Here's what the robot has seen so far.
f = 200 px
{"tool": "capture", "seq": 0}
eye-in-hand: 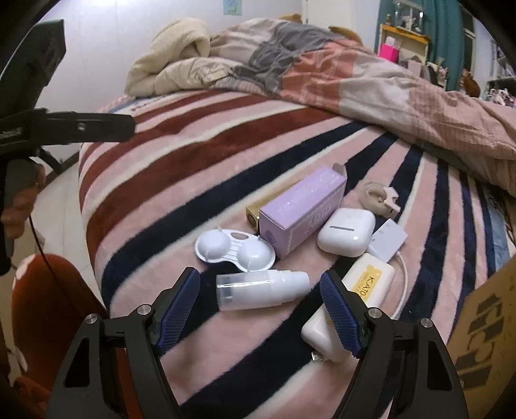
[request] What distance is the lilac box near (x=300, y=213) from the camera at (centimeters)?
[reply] 13.5
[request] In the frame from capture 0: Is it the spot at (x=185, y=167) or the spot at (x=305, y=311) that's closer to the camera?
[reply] spot at (x=305, y=311)
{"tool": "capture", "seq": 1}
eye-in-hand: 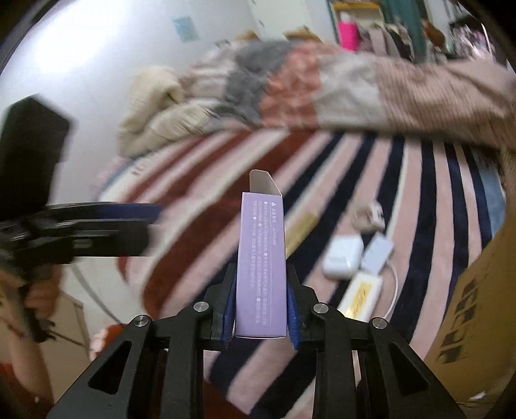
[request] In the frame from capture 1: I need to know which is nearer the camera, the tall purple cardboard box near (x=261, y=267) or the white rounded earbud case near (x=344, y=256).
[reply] tall purple cardboard box
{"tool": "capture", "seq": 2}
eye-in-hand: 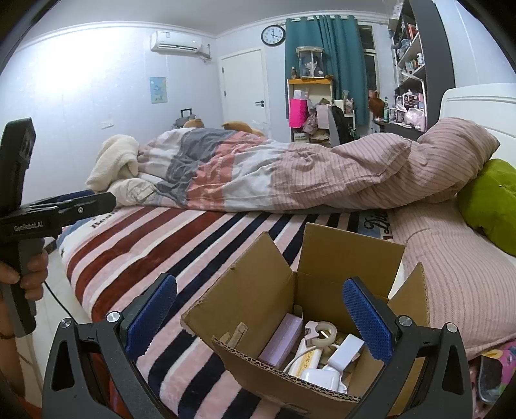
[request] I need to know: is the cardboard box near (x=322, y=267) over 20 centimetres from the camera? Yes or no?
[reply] yes
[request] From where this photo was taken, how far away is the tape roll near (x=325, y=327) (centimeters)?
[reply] 25.1
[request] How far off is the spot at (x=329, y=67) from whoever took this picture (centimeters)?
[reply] 200.0
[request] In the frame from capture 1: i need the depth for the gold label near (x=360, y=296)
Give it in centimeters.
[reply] 16.4
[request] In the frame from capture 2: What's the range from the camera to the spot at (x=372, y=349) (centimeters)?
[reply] 6.3
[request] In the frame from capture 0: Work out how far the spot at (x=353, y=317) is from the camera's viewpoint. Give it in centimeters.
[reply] 6.9
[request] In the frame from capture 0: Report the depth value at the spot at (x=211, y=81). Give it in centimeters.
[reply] 48.4
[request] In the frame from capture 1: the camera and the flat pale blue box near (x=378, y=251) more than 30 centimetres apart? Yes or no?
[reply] no
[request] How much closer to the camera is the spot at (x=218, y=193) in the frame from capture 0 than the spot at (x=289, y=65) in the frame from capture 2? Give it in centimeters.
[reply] 199.6
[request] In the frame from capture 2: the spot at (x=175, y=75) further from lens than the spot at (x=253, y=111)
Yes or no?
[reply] no
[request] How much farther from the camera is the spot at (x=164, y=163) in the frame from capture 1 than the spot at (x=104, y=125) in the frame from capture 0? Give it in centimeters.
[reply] 43.2
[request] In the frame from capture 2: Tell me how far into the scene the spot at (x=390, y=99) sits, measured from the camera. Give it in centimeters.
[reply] 190.6
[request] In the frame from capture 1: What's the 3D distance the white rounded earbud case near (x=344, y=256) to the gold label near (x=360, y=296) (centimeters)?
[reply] 4.8
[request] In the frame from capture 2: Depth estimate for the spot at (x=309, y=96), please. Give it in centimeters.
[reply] 236.6
